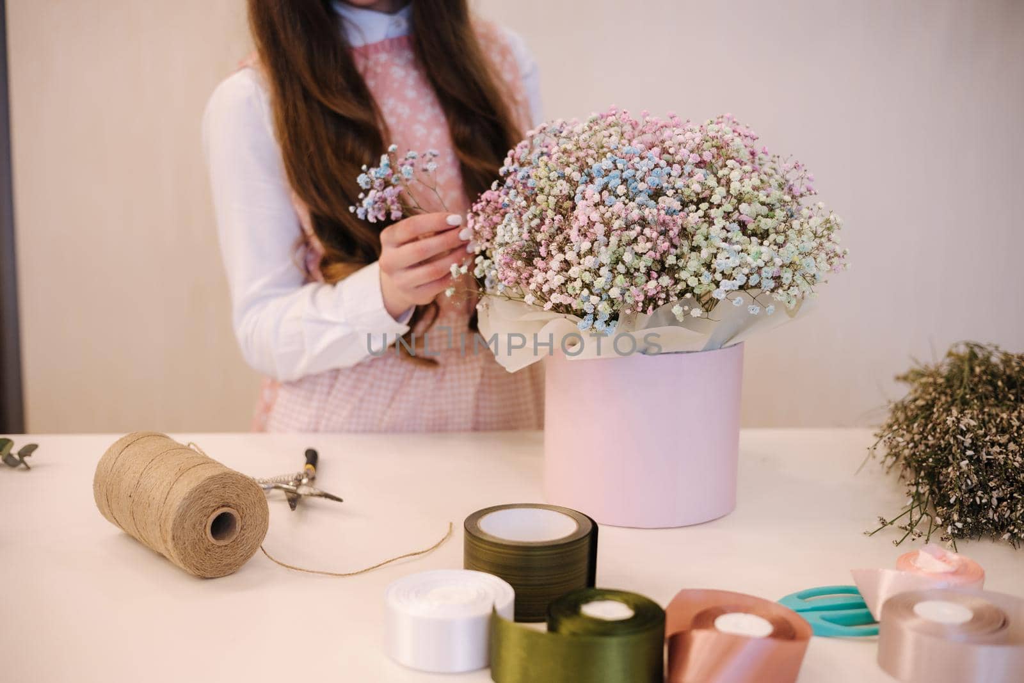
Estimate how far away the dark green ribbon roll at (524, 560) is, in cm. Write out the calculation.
Edge pixels: (463, 562), (596, 562)
Actual size parallel to the image plane ≈ 11.6 cm
Apparent size = 596 − 463 = 133 px
Focal length ≈ 870 px
Depth = focal length × actual size ÷ apparent size = 870 × 11.6 ÷ 133 = 75.9 cm
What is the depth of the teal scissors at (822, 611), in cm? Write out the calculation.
Edge pixels: (779, 602), (866, 603)
Actual size parallel to the image plane ≈ 7.8 cm
Apparent size = √((866 − 779)² + (603 − 602)²) = 87 px
Depth = focal length × actual size ÷ apparent size = 870 × 7.8 ÷ 87 = 78.0 cm
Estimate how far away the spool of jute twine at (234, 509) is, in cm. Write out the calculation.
Edge pixels: (102, 454), (440, 547)
Actual size parallel to the image plane ≈ 34.4 cm
Apparent size = √((440 − 102)² + (547 − 454)²) = 351 px
Depth = focal length × actual size ÷ apparent size = 870 × 34.4 ÷ 351 = 85.3 cm
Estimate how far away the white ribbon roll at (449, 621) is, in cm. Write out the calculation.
Edge pixels: (385, 617), (514, 617)
Actual size parallel to the image plane ≈ 10.3 cm
Apparent size = 514 − 385 = 129 px
Depth = focal length × actual size ÷ apparent size = 870 × 10.3 ÷ 129 = 69.5 cm
